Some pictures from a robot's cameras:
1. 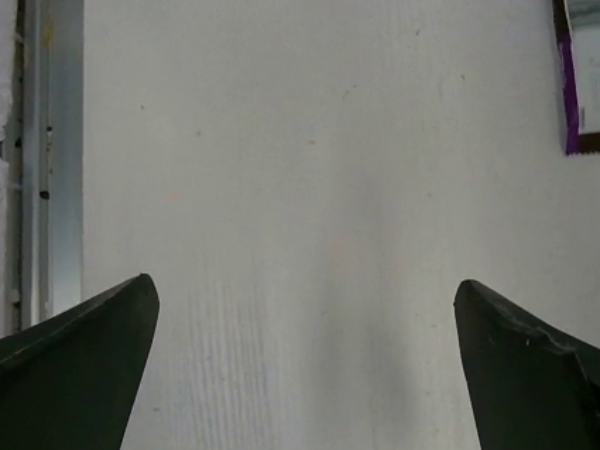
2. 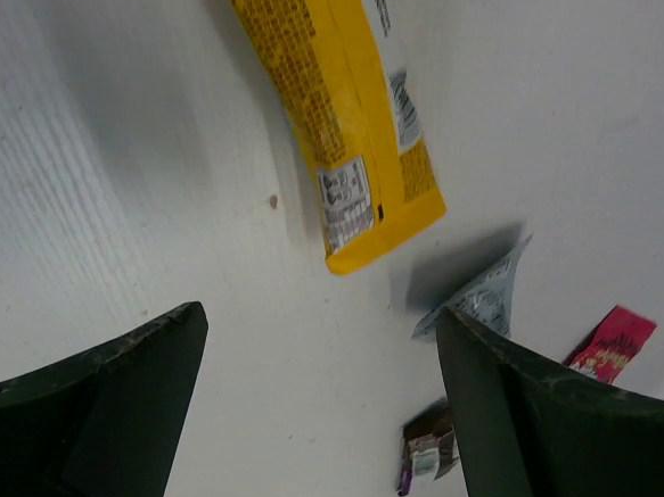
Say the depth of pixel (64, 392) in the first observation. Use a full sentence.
Pixel (64, 392) in the first observation appears at a camera distance of 10.1 cm.
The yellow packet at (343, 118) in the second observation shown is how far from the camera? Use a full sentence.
The distance between the lens and the yellow packet at (343, 118) in the second observation shown is 16.0 cm.
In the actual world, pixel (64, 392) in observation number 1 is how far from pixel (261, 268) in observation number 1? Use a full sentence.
The 3D distance between pixel (64, 392) in observation number 1 and pixel (261, 268) in observation number 1 comes to 20.4 cm.
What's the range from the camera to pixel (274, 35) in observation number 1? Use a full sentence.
The scene depth at pixel (274, 35) in observation number 1 is 32.8 cm.
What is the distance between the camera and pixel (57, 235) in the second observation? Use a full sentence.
From the look of it, pixel (57, 235) in the second observation is 17.3 cm from the camera.
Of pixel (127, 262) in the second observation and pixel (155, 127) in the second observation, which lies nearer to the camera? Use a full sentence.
Of pixel (155, 127) in the second observation and pixel (127, 262) in the second observation, the one nearer the lens is pixel (155, 127) in the second observation.
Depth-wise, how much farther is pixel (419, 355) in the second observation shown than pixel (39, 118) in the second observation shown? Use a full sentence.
Depth-wise, pixel (419, 355) in the second observation shown exceeds pixel (39, 118) in the second observation shown by 15.7 cm.
